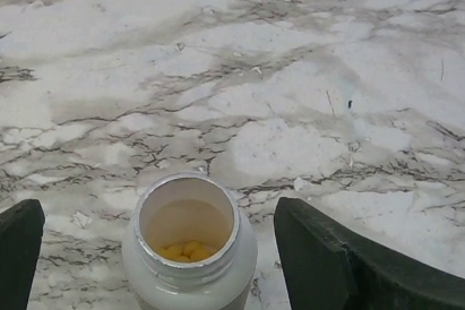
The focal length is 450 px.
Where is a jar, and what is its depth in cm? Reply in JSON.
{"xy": [190, 300], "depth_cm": 15.1}
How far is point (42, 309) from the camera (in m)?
0.216
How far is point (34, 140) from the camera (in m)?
0.275
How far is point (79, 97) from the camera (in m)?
0.294
